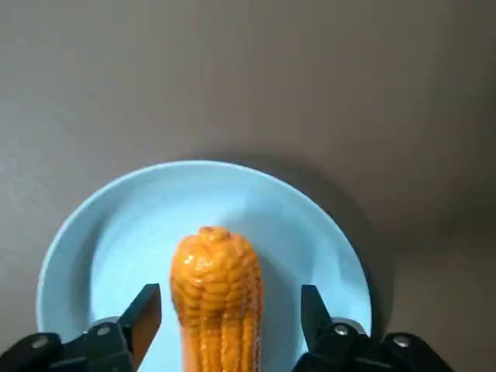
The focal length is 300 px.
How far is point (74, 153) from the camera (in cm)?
16.9
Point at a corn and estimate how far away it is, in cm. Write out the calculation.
Pixel: (216, 295)
Edges: (172, 299), (263, 299)
Size in the image = 263 - 172 = 91 px
Real size ≈ 4.4 cm
Depth = focal length · real size / size in the image = 300 · 4.4 / 91 = 14.5 cm
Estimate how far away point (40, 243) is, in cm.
18.0
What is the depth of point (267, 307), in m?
0.18
